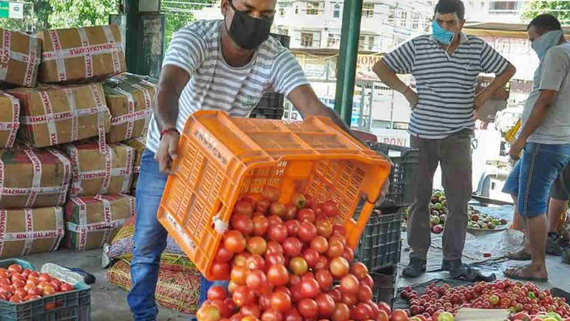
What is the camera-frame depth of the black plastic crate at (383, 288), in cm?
424.2
